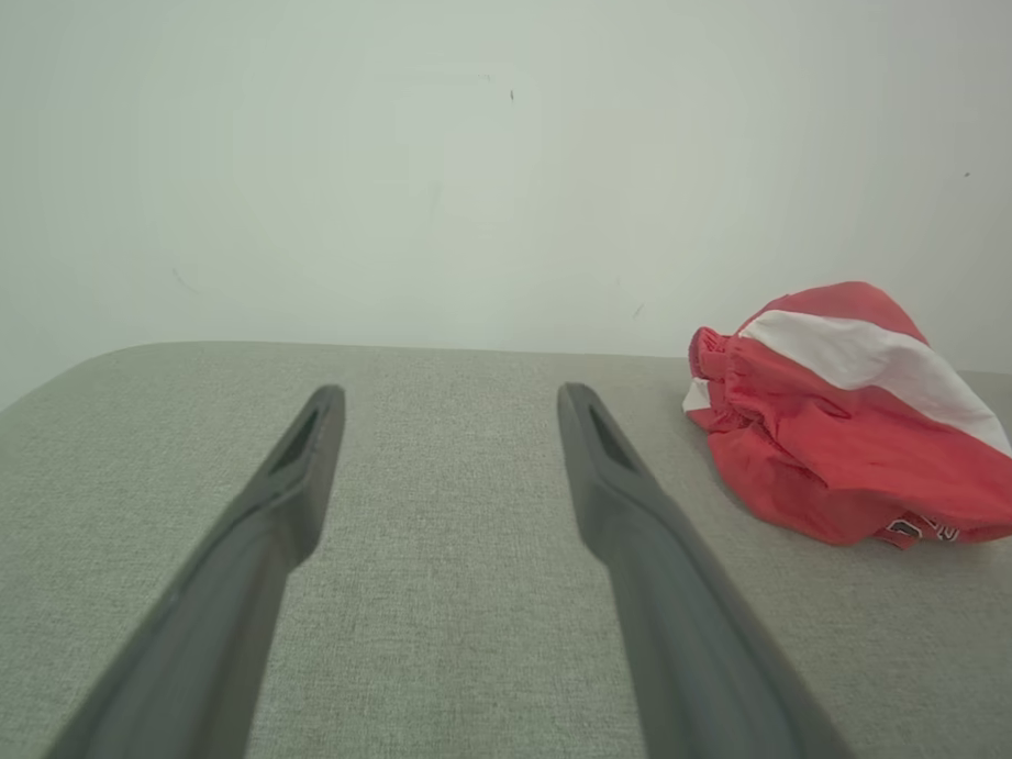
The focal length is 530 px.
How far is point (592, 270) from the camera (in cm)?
65.9
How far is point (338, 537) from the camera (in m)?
0.280
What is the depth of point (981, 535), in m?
0.261
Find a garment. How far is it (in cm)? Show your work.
Pixel: (852, 419)
Endpoints: (795, 292), (893, 544)
Apparent size = √((893 - 795)² + (544 - 292)²) = 270 px
Actual size ≈ 15.0 cm
Depth = focal length · actual size / apparent size = 530 · 15.0 / 270 = 29.4 cm
